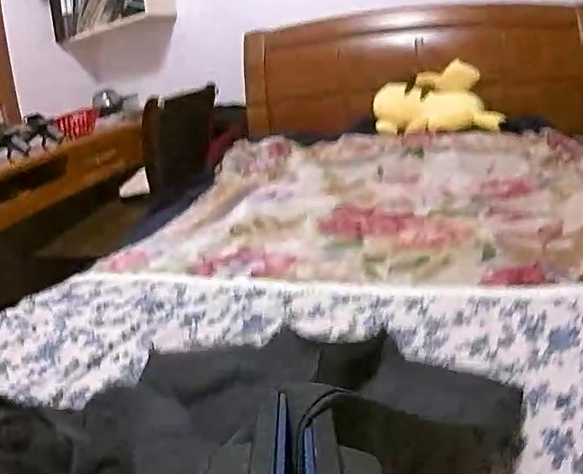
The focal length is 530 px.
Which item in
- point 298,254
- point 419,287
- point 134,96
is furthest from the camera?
point 134,96

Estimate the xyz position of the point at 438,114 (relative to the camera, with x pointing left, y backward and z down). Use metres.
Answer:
(-0.487, -1.694, -0.414)

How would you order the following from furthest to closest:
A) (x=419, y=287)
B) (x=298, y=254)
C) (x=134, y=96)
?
(x=134, y=96), (x=298, y=254), (x=419, y=287)

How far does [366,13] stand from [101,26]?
1134mm

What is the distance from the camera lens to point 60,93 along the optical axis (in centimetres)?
228.9

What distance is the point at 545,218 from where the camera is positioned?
0.983 meters

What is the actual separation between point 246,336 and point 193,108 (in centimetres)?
131.0

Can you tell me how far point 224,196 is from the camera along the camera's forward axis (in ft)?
5.134

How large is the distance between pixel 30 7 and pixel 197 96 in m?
1.015

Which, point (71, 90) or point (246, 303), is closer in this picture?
point (246, 303)

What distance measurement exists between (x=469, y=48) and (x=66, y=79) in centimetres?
180.4

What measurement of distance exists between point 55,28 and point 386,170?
1.646m

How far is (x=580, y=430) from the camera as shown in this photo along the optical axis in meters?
0.415

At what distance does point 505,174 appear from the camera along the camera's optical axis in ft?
4.532

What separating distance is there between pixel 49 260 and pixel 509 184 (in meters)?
1.368

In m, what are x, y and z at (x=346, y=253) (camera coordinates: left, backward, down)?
(-0.103, -1.000, 0.030)

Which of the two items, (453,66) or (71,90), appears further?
(71,90)

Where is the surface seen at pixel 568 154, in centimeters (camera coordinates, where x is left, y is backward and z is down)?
(-85.8, -148.2, -27.0)

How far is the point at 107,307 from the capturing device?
901mm

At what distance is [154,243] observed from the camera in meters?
1.255

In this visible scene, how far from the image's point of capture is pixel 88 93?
7.884ft

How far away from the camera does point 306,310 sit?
2.573ft

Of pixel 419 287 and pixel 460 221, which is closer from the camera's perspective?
pixel 419 287
